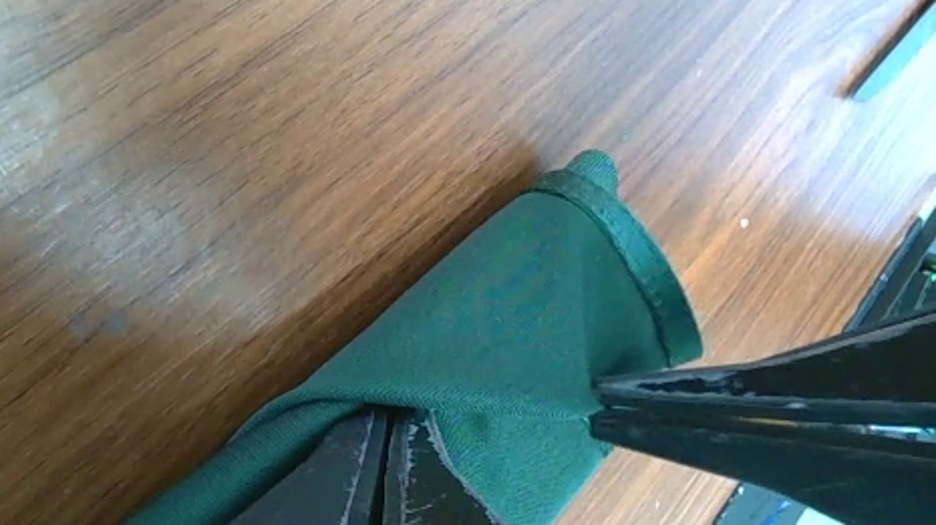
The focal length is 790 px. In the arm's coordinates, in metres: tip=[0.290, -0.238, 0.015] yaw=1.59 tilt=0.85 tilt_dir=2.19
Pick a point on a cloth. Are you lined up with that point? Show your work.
Cloth: at (556, 298)
Where the gripper would land if lowered straight down: (361, 391)
Gap right in the picture: about 0.028 m
Gap up in the picture: about 0.019 m
Picture right, in the arm's axes = (cos(yaw), sin(yaw)) = (cos(1.59), sin(1.59)) = (-0.019, 1.000)
Picture up, in the arm's axes = (-sin(yaw), cos(yaw)) = (-1.000, -0.019)
Move = gap right * picture right + gap up * picture up = 0.028 * (-0.019, 1.000) + 0.019 * (-1.000, -0.019) = (-0.020, 0.028) m
New position = tip + move = (0.290, -0.238) + (-0.020, 0.028) = (0.270, -0.210) m
Length of the move = sqrt((-0.020)^2 + 0.028^2) = 0.034 m
Lined up (within 0.02 m)? 0.034 >= 0.02, so no
